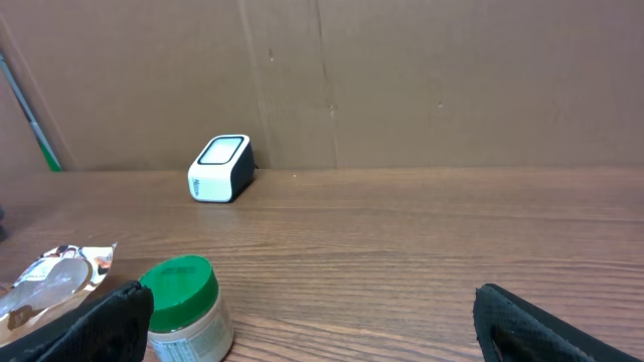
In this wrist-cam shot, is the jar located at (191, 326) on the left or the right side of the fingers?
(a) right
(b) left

b

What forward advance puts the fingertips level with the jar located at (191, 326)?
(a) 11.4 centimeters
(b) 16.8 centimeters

a

